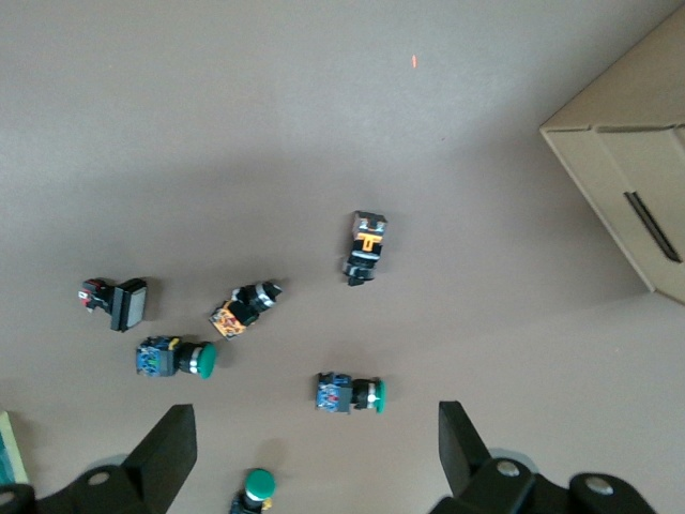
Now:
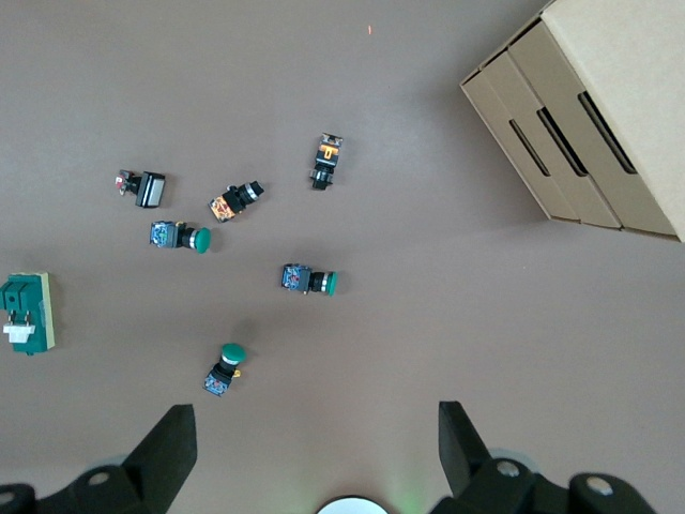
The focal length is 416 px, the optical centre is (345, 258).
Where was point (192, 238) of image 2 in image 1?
[192, 362]
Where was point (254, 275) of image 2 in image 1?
[277, 391]
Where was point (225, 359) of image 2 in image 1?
[250, 495]
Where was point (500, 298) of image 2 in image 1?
[587, 387]
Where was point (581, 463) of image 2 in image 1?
out of view
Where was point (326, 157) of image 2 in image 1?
[366, 249]
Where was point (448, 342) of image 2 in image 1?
[523, 441]
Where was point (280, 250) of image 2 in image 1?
[309, 358]
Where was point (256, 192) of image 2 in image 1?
[271, 296]
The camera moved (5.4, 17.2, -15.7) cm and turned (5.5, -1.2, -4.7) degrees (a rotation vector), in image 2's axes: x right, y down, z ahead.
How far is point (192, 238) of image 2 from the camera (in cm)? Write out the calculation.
Match in image 1: (192, 362)
Lens distortion: small
With the camera's turn undone = (192, 362) rotated by (-5.5, 1.2, 4.7) degrees = (188, 392)
Disparity in y = 392 - 238 = 154 px
Pixels from centre = 392 - 258 = 134 px
Depth = (focal length * move down - pixels from centre * move ahead) / disparity = (416 * 17.2 - 134 * (-15.7)) / 154 = (7155.2 - (-2103.8)) / 154 = 9259 / 154 = 60.1 cm
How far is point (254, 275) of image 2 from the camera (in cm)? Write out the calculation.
Match in image 1: (277, 391)
Lens distortion: small
With the camera's turn undone = (277, 391) rotated by (-5.5, 1.2, 4.7) degrees = (271, 430)
Disparity in y = 430 - 275 = 155 px
Pixels from centre = 430 - 258 = 172 px
Depth = (focal length * move down - pixels from centre * move ahead) / disparity = (416 * 17.2 - 172 * (-15.7)) / 155 = (7155.2 - (-2700.4)) / 155 = 9855.6 / 155 = 63.6 cm
